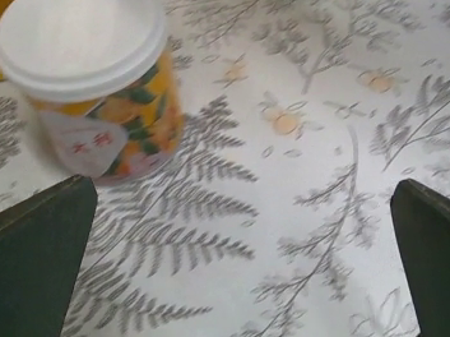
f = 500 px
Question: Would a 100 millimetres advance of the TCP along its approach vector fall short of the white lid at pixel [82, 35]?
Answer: No

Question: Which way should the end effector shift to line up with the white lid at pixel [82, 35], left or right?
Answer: Left

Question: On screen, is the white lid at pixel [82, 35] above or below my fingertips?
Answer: Above

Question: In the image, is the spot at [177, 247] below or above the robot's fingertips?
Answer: Below

